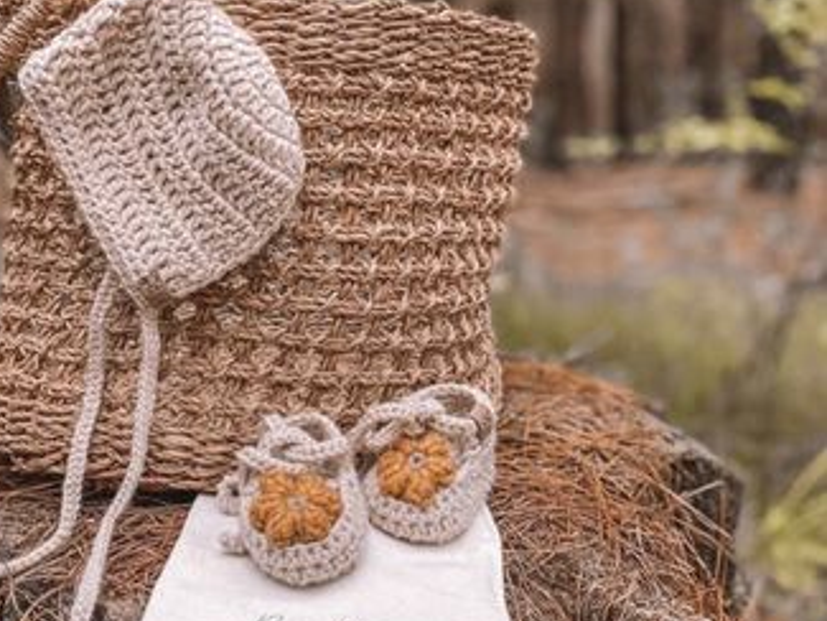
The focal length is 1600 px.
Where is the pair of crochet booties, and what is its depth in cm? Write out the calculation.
Pixel: (360, 482)
Edge pixels: (225, 535), (494, 436)
Size in the image = √((494 - 225)² + (535 - 436)²) = 287 px
True size ≈ 12.9 cm
Distance = focal length · true size / size in the image = 1600 · 12.9 / 287 = 71.9 cm
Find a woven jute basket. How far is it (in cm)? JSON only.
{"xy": [311, 278], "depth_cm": 74.2}
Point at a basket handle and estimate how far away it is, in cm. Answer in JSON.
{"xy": [21, 31], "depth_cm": 73.5}
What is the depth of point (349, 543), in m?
0.696
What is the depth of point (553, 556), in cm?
75.8
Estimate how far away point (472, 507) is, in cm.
73.4
